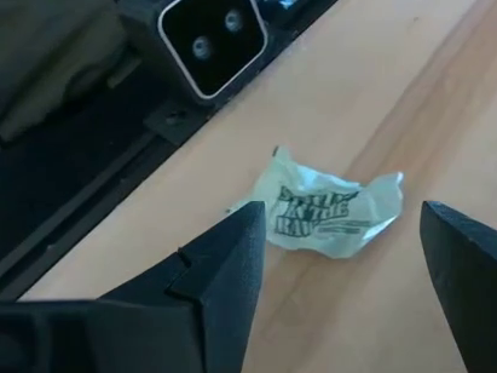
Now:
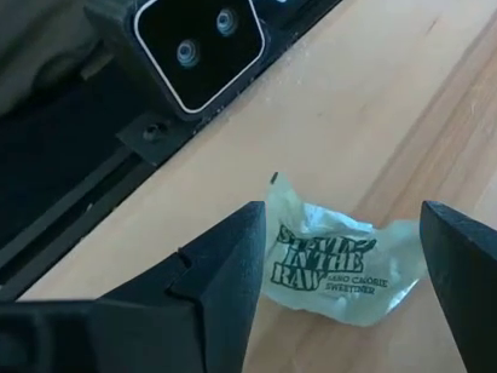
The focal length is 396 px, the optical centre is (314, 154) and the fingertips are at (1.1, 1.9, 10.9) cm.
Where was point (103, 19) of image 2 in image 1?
[133, 21]
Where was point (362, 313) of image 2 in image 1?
[348, 248]
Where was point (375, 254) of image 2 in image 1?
[358, 201]
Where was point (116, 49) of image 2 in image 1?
[144, 45]
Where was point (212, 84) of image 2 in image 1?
[223, 74]
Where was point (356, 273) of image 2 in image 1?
[343, 217]
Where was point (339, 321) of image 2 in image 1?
[329, 256]
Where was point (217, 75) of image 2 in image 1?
[226, 67]
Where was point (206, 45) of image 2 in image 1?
[216, 41]
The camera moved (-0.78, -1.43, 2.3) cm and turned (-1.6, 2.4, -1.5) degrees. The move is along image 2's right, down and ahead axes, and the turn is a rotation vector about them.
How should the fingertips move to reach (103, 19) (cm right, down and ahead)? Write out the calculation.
Match in image 1: (133, 21)
Lens distortion: small
Without the rotation = (133, 21) rotated by (1.6, -2.4, 1.5) degrees = (114, 1)
Parallax in y = 1 − 19 = -18 px
Pixels from centre = 1 − 154 = -153 px
Depth = (focal length × move down − pixels from centre × move ahead) ÷ parallax = (396 × (-1.43) − (-153) × 2.3) ÷ (-18) = (-566.28 − (-351.9)) ÷ (-18) = -214.38 ÷ (-18) = 11.9 cm
Right of the camera = (x − centre x) × depth ÷ focal length = (103 − 314) × 11.9 ÷ 396 = -6.3 cm
Down from the camera = (y − centre y) × depth ÷ focal length = (19 − 154) × 11.9 ÷ 396 = -4.1 cm
From the fingertips = (right, down, depth) − fingertips = (-6.3, -4.1, 11.9) − (1.1, 1.9, 10.9) = (-7.4, -6.0, 1.0) cm
If I closed now, would that point be between the fingertips? no
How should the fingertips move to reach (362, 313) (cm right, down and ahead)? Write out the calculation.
Match in image 1: (348, 248)
Lens distortion: small
Without the rotation = (348, 248) rotated by (1.6, -2.4, 1.5) degrees = (329, 237)
Parallax in y = 237 − 313 = -76 px
Pixels from centre = 237 − 154 = 83 px
Depth = (focal length × move down − pixels from centre × move ahead) ÷ parallax = (396 × (-1.43) − 83 × 2.3) ÷ (-76) = (-566.28 − 190.9) ÷ (-76) = -757.18 ÷ (-76) = 10.0 cm
Right of the camera = (x − centre x) × depth ÷ focal length = (362 − 314) × 10.0 ÷ 396 = 1.2 cm
Down from the camera = (y − centre y) × depth ÷ focal length = (313 − 154) × 10.0 ÷ 396 = 4.0 cm
From the fingertips = (right, down, depth) − fingertips = (1.2, 4.0, 10.0) − (1.1, 1.9, 10.9) = (0.1, 2.1, -0.9) cm
If I closed now, would that point be between the fingertips? maybe
